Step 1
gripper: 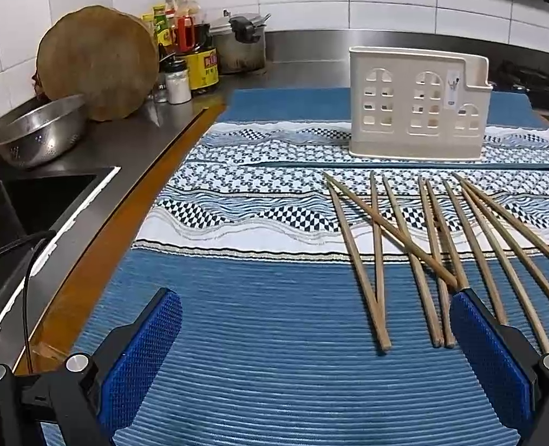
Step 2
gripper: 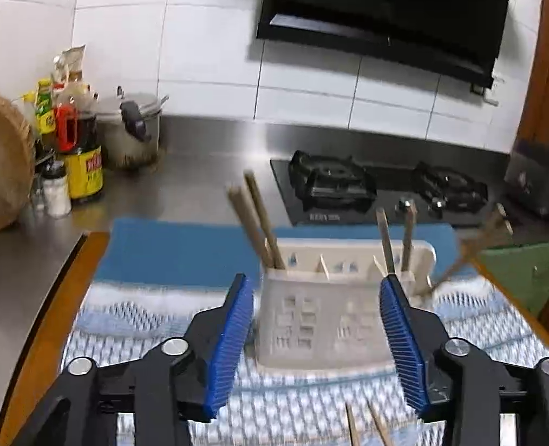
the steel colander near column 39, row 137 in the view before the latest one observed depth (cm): 54.3
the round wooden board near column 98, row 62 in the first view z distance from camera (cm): 66.4
